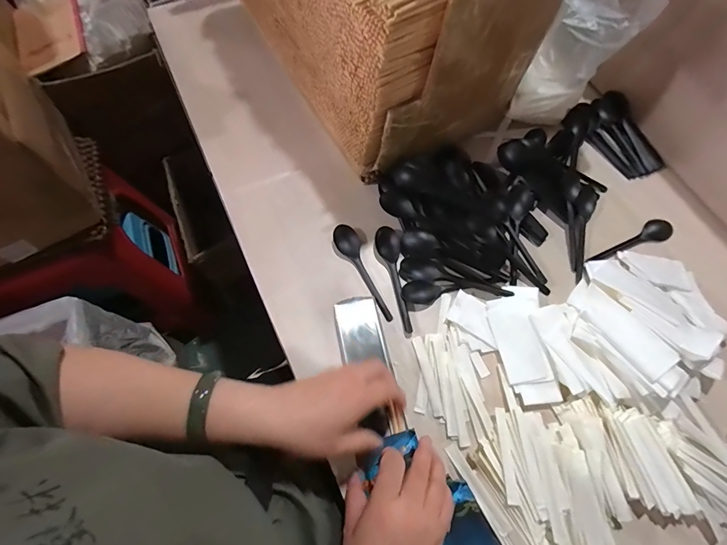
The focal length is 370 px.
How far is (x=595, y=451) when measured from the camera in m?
0.38

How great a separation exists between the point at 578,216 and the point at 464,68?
25.3 cm

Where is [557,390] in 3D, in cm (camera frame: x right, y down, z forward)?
(21.8, 13.3, 41.3)

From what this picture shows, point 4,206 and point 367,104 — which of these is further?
point 4,206

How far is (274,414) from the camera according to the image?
0.32 m

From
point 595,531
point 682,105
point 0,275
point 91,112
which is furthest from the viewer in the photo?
point 91,112

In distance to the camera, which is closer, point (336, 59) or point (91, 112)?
point (336, 59)

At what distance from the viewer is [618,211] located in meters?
0.52

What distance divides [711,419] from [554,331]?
0.19 meters

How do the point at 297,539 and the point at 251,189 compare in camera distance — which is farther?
the point at 251,189

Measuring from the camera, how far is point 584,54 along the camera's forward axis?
461mm

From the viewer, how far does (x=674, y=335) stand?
16.03 inches

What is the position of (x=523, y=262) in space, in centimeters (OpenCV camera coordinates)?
(21.0, -1.4, 48.2)

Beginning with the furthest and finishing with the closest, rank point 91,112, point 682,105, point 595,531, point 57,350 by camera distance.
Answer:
point 91,112 → point 682,105 → point 595,531 → point 57,350

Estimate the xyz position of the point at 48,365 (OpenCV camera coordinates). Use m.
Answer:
(-0.248, 0.073, 0.289)

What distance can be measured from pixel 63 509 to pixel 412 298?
35.3cm

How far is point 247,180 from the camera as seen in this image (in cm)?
53.8

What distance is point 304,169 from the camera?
538 mm

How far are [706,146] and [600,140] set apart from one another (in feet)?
0.41

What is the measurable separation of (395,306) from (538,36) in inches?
14.69

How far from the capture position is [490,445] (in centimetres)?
39.2

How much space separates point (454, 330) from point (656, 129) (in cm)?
43.3

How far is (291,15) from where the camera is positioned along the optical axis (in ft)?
1.56
